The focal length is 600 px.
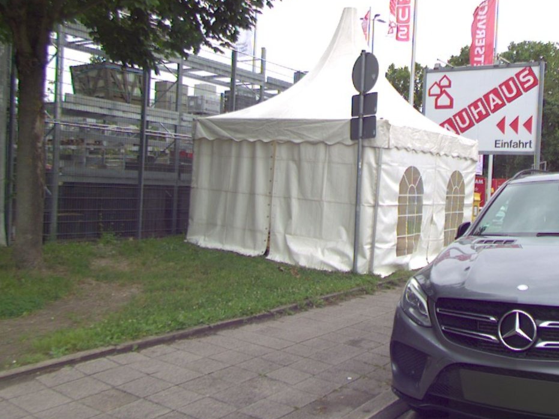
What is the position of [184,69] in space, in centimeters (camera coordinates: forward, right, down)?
(1424, -220, -317)

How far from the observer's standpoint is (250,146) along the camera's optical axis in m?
10.6

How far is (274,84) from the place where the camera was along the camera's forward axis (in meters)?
15.6

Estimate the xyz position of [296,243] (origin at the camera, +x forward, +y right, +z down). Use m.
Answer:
(9.74, 0.29, 0.53)

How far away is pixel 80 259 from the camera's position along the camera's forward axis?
8.97 meters

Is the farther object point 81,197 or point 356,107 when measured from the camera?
point 81,197

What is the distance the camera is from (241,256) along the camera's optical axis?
9.89 meters

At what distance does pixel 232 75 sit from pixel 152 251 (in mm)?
5062

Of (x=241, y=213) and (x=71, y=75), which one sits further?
(x=71, y=75)

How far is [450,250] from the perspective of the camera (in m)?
4.16

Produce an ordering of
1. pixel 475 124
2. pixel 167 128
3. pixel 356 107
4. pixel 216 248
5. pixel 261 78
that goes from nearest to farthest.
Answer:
pixel 356 107, pixel 216 248, pixel 167 128, pixel 261 78, pixel 475 124

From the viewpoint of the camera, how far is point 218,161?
1104 cm

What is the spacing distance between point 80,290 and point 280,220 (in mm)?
3817

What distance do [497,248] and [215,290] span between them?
4.00m

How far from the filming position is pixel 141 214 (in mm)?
12491

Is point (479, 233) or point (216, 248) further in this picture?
point (216, 248)

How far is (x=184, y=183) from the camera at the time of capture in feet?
42.4

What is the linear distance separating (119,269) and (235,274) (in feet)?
5.92

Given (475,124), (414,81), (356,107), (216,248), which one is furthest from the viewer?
(414,81)

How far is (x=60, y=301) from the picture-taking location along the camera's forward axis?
6.64m

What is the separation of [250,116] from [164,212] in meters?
4.09

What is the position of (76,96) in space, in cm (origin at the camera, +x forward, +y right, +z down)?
(1103, -359, -194)

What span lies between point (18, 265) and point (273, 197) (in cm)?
408
